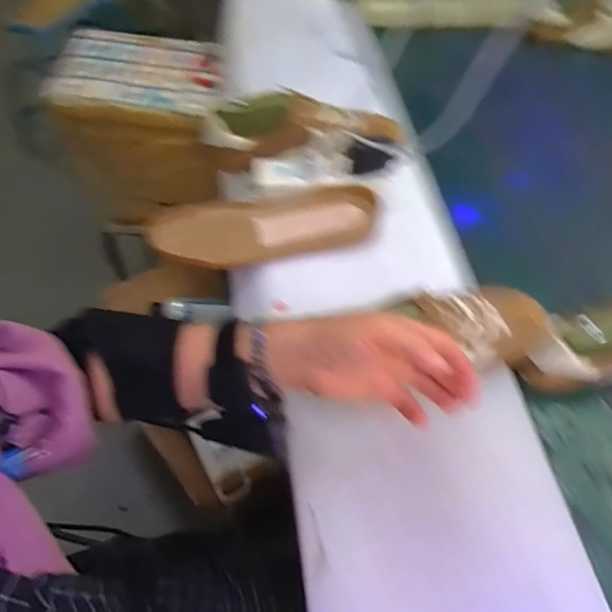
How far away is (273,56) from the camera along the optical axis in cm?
92.7

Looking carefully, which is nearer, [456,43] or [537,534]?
[537,534]

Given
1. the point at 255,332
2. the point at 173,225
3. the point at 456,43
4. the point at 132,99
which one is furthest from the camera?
the point at 456,43

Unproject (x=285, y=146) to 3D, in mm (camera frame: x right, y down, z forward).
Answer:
(-26, -206, 614)

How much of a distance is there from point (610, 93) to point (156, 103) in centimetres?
96.8

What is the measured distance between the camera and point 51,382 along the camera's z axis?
0.999ft

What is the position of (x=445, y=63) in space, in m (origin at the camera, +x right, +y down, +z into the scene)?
(0.295, -0.514, 1.013)

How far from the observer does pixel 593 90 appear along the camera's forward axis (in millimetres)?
1052

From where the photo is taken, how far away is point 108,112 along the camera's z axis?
0.925 metres

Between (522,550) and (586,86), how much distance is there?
3.385 ft

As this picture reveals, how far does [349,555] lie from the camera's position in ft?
1.481

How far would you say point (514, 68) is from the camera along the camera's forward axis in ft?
3.393

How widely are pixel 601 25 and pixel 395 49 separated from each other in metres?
0.441

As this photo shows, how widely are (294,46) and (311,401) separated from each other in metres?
0.754

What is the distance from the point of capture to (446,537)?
0.441 meters

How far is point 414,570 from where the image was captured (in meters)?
0.438

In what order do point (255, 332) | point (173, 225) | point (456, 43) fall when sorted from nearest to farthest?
point (255, 332) → point (173, 225) → point (456, 43)

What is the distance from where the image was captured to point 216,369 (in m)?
0.371

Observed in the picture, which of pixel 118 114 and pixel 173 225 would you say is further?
pixel 118 114

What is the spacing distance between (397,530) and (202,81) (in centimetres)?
86.5

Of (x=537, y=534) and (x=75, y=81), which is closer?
(x=537, y=534)

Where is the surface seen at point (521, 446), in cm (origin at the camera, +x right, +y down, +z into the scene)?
(20.5, 13.4, 45.4)

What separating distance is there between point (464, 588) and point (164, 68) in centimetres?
101.0
